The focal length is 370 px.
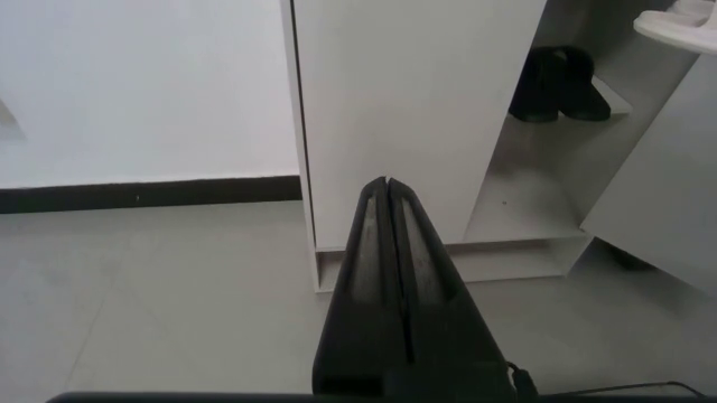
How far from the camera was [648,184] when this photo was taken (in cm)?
53.2

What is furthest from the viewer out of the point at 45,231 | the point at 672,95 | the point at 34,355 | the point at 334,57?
the point at 45,231

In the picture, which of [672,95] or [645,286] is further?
[645,286]

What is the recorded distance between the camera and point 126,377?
593 millimetres

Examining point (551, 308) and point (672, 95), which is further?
point (551, 308)

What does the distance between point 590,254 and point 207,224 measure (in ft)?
2.726

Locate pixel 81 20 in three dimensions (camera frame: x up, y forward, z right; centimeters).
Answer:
(29.0, 57.3, -43.1)

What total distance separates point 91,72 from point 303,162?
0.466m

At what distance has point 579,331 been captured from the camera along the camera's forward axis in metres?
0.665

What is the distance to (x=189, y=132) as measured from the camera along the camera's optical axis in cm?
72.3

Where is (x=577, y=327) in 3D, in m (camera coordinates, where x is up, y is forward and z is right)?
(-0.223, 0.670, 0.405)

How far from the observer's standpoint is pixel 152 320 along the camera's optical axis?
0.660 m

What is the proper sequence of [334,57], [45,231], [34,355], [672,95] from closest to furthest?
1. [334,57]
2. [672,95]
3. [34,355]
4. [45,231]

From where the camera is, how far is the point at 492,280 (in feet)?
2.393

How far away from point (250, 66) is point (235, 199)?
316mm

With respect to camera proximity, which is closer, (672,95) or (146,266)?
(672,95)

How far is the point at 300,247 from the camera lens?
766 mm

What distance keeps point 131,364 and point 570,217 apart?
0.801 m

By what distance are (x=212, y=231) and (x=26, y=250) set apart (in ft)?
1.233

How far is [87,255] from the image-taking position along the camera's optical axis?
0.751 metres

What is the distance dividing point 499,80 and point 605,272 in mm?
570

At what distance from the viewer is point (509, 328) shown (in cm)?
66.7

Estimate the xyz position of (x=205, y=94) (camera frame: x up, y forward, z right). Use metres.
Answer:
(0.203, 0.672, -0.276)
